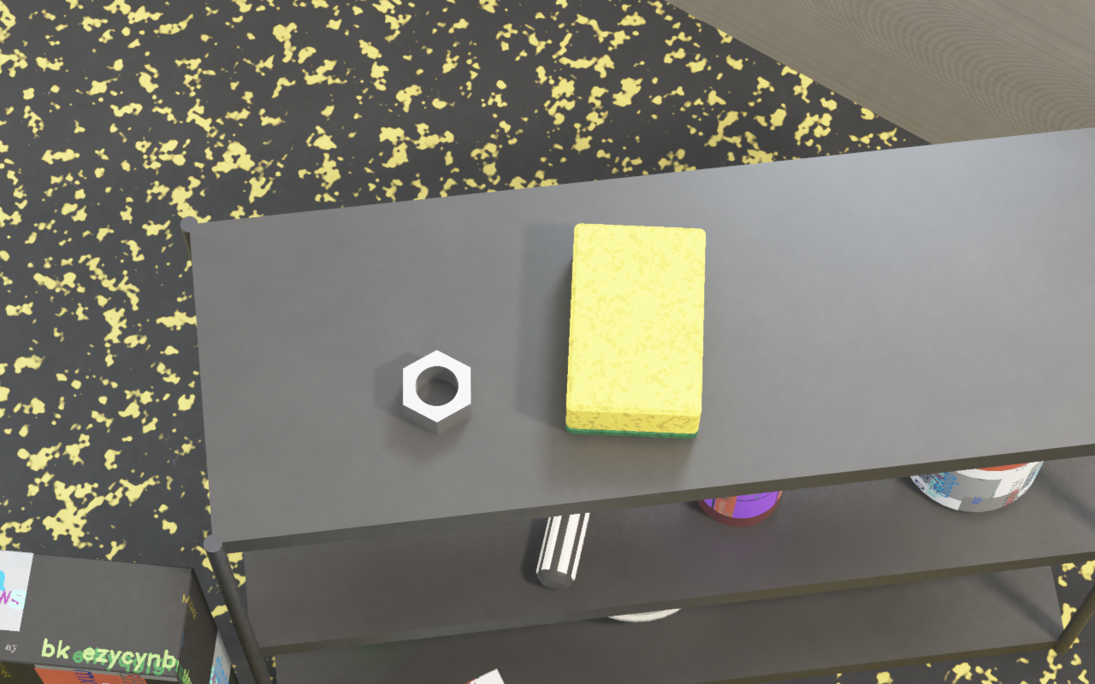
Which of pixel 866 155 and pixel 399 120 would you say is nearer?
pixel 866 155

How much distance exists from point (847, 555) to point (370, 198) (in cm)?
46.0

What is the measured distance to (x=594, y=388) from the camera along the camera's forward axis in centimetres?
120.4

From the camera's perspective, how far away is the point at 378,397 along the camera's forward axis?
48.71 inches

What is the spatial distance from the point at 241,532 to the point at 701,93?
2.052 feet

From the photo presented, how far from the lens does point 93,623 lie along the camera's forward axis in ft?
4.068

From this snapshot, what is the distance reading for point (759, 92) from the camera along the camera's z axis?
1724mm

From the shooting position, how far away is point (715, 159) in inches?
67.08

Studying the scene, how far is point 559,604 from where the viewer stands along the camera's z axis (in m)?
1.381

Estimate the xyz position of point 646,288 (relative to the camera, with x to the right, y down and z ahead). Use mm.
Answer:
(47, -26, 1224)

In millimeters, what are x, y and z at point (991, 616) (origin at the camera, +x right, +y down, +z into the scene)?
(271, 168, 1563)

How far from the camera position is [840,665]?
5.086 feet

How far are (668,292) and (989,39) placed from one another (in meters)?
0.434

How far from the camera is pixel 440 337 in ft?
4.100

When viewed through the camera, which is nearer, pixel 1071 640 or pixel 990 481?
pixel 990 481

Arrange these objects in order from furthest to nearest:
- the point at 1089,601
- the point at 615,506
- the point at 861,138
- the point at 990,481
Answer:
the point at 861,138 > the point at 1089,601 > the point at 990,481 > the point at 615,506

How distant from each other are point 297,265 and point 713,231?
20.7cm
